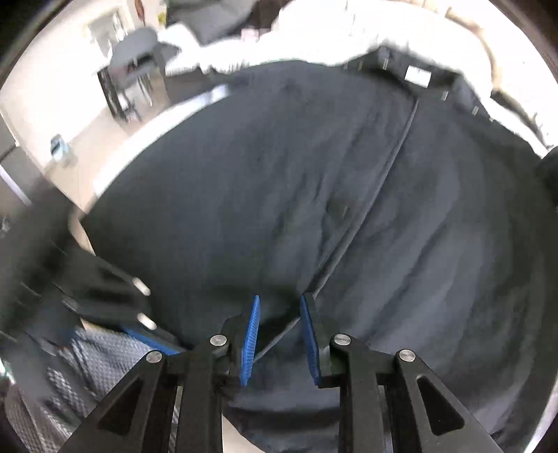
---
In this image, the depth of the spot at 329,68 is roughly 0.359 m.
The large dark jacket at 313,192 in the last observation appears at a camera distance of 0.199 m.
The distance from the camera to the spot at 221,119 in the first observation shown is 0.292 m.
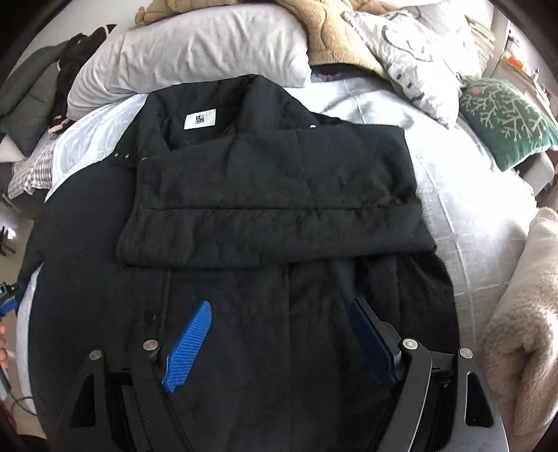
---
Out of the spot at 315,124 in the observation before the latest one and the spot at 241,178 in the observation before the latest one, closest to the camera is the spot at 241,178 in the observation before the latest one.
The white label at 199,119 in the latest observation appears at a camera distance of 0.292 m.
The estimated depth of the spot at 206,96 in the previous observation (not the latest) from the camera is 0.358 m.
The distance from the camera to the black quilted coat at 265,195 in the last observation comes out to 0.213 m.
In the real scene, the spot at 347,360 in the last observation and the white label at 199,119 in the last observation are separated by 0.383 m, point to point.
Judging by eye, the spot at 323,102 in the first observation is 0.284 m from the camera.
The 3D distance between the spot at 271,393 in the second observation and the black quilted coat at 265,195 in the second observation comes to 0.188 m.
